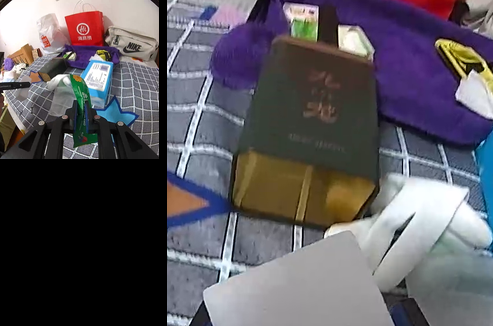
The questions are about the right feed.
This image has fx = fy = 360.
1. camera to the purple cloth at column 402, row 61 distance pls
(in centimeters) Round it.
36 cm.
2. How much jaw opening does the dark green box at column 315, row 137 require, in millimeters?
77 mm.
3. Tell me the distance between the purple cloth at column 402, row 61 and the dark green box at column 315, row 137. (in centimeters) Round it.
24 cm.
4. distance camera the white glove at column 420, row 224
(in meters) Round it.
0.21 m.
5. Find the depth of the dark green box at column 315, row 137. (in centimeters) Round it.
19 cm.
